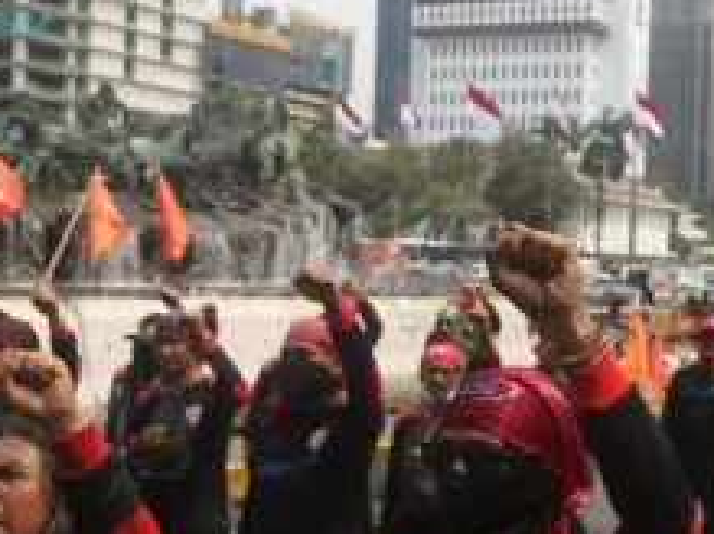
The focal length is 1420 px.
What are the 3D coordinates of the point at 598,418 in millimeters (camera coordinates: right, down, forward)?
(372, 233, 2162)

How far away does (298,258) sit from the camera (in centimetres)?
4132

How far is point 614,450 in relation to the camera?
84.7 inches

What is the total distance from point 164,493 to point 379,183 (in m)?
74.2

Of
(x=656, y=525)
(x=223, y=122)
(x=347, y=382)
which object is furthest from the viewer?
(x=223, y=122)

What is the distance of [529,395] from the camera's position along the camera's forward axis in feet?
7.79

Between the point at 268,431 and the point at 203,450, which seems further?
the point at 203,450

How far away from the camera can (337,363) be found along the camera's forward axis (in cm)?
507

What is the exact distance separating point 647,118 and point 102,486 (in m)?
43.5

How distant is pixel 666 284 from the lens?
167ft

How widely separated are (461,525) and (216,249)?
3592cm

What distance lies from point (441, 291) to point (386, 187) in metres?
47.1

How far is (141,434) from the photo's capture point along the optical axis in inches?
242

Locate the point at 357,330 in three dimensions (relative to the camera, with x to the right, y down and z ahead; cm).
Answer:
(0, 21, 464)

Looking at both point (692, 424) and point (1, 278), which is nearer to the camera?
point (692, 424)

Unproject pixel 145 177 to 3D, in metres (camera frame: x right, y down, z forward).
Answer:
(-5.88, -2.48, 40.79)

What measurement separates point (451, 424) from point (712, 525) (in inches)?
286

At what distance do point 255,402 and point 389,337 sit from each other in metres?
14.0

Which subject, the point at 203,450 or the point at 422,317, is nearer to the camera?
the point at 203,450

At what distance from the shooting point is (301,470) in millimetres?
4938

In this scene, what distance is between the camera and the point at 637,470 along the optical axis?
216 centimetres

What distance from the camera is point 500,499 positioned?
235 centimetres

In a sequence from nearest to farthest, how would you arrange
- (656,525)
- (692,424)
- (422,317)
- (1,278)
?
(656,525) < (692,424) < (422,317) < (1,278)
